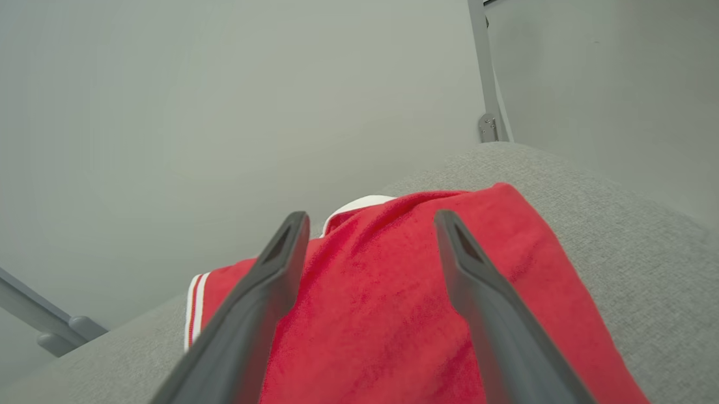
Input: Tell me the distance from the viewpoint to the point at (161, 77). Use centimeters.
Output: The depth of the point at (161, 77) is 45 cm.
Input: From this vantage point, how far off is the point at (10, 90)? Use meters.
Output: From the lens, the point at (10, 90) is about 0.42 m away.
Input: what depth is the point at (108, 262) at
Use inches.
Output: From where the picture was taken, the point at (108, 262) is about 23 in away.
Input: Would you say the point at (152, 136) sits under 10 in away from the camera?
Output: nope
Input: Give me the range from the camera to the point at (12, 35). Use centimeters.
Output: From the viewpoint of this photo, the point at (12, 35) is 39 cm away.
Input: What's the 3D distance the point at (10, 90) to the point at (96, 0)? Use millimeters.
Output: Straight-line distance, the point at (10, 90) to the point at (96, 0): 185 mm.
